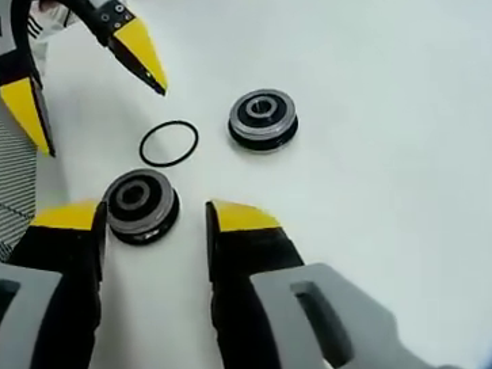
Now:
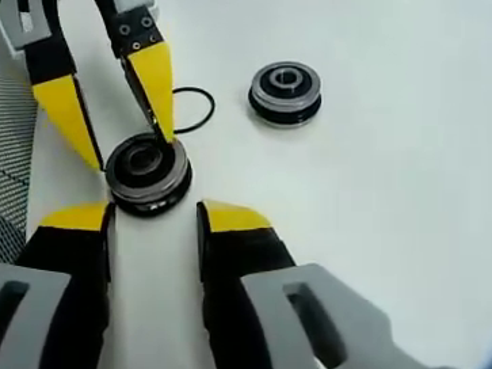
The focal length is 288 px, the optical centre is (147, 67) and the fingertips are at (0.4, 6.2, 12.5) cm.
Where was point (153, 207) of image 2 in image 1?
[146, 236]
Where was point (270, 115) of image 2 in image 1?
[250, 144]
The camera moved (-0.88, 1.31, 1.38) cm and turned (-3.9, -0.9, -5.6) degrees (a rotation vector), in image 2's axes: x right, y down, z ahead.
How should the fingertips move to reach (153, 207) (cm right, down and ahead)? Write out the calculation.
Same point in image 1: (146, 236)
Lens distortion: too large to triangulate
Depth ≈ 12.1 cm
Right of the camera ≈ 0.3 cm
Down from the camera ≈ 6.4 cm
Offset = (right, down, depth) - fingertips = (0.3, 6.4, 12.1) - (0.4, 6.2, 12.5) = (-0.1, 0.2, -0.4) cm
Would the fingertips close on that exact spot? yes
